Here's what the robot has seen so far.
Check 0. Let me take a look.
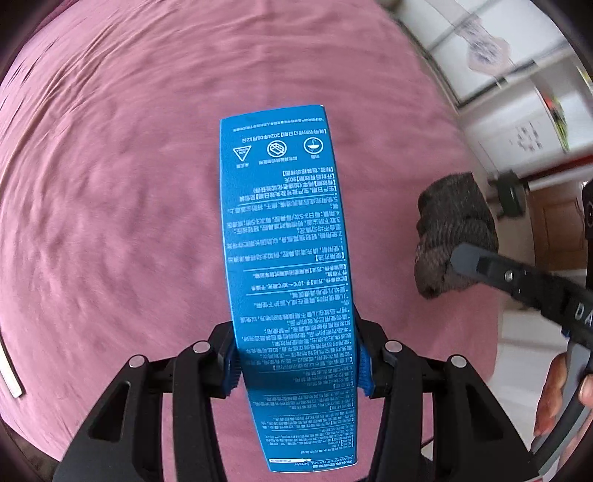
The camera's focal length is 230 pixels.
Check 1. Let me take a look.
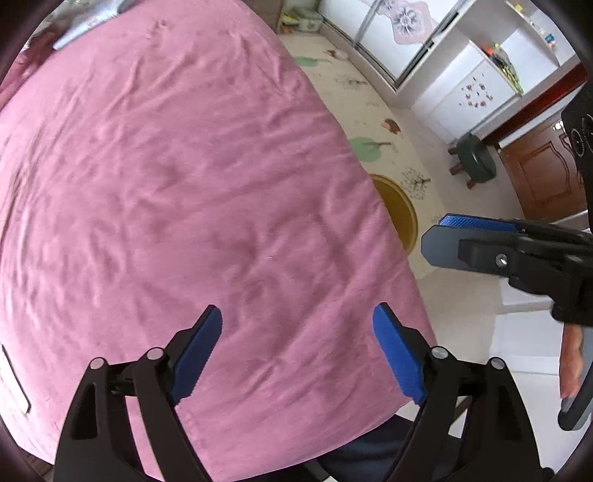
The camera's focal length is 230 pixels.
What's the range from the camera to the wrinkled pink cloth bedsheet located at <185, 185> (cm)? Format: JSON {"result_cm": 26.9}
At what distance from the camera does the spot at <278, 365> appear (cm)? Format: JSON {"result_cm": 24.2}
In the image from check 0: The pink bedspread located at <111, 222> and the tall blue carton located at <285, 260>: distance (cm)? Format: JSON {"result_cm": 17.1}
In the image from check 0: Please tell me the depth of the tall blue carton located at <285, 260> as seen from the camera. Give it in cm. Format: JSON {"result_cm": 7.8}
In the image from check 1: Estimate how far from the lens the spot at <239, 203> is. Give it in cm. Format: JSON {"result_cm": 28.0}
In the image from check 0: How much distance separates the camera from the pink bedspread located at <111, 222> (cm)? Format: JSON {"result_cm": 14.6}
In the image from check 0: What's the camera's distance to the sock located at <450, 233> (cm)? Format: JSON {"result_cm": 9.8}
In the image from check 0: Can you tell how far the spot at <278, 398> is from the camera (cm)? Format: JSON {"result_cm": 7.6}
